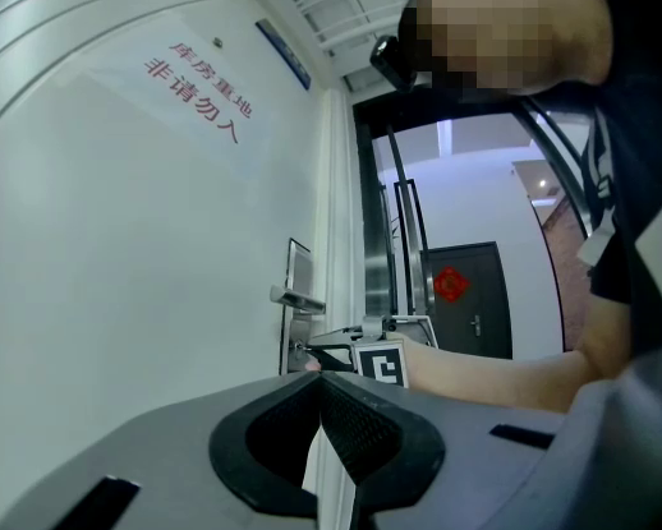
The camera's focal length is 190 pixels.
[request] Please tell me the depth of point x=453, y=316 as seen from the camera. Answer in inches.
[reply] Approximately 117.3 in.
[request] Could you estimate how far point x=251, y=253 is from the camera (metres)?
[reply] Approximately 0.272 m.
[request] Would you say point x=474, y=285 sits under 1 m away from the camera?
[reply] No.
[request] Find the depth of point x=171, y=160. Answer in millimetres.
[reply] Approximately 168 mm.
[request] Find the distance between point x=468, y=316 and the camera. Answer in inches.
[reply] Approximately 113.6 in.
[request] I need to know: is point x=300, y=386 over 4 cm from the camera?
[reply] Yes.
